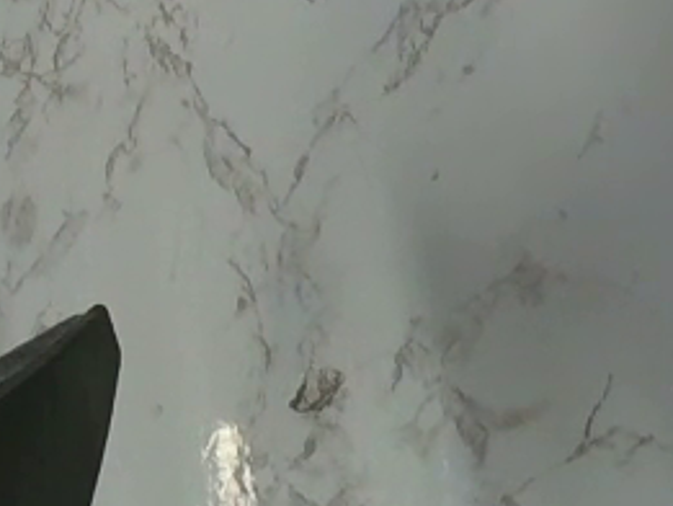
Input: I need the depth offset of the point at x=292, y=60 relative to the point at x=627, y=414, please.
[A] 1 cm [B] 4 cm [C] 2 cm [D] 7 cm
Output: B
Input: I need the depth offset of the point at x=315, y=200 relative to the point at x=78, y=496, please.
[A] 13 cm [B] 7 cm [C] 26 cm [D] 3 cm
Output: B
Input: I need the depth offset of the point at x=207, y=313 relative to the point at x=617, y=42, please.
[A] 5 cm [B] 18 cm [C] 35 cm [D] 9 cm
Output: A
